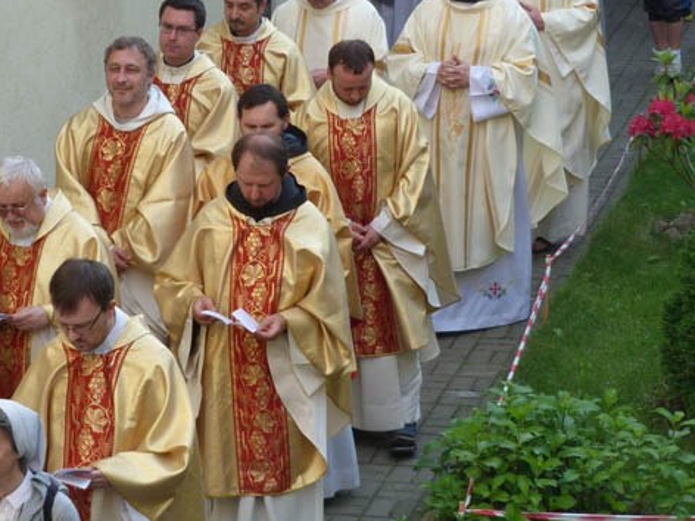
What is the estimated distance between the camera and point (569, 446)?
9.44 metres

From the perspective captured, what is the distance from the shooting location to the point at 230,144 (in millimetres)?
10919

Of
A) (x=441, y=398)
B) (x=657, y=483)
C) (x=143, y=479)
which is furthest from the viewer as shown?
(x=441, y=398)

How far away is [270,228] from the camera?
8.96 metres

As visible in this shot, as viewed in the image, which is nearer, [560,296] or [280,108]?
[280,108]

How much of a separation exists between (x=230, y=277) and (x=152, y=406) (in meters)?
1.45

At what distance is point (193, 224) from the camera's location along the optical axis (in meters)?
9.10

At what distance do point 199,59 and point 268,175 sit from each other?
234cm

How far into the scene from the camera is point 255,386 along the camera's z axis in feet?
29.3

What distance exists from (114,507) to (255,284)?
1550mm

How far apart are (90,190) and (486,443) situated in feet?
6.77

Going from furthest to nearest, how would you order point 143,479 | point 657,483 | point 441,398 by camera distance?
1. point 441,398
2. point 657,483
3. point 143,479

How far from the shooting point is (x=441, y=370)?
12081 mm

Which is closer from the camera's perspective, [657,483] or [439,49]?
[657,483]

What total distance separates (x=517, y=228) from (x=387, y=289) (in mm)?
2275

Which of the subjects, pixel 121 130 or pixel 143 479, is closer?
pixel 143 479

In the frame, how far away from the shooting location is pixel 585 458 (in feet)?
30.7

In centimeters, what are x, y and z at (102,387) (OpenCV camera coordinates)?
(-79, 41, 764)

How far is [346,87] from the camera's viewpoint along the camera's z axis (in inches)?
415

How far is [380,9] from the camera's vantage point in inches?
638

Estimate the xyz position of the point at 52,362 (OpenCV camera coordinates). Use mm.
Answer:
(-963, 335, 7699)

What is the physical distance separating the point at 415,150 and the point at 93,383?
3.26 m

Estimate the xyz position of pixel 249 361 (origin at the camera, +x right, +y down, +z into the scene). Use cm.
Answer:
(-37, 38, 894)
